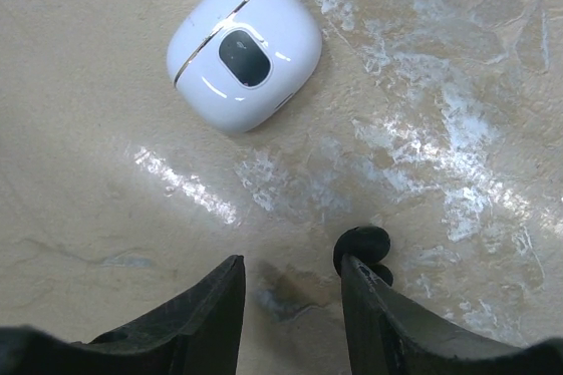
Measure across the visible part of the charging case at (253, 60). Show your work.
Physical size ≈ 4.3 cm
Edges: (198, 5), (289, 96)
Size in pixels = sqrt((289 - 198)^2 + (96 - 5)^2) = 129 px
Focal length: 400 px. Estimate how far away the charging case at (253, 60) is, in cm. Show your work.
Distance = focal length * physical size / size in pixels = 400 * 4.3 / 129 = 13.3 cm
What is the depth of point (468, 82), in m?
0.142
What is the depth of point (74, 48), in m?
0.166
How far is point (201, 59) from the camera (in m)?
0.133
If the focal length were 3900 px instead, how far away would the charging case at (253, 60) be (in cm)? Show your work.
Distance = focal length * physical size / size in pixels = 3900 * 4.3 / 129 = 130.0 cm
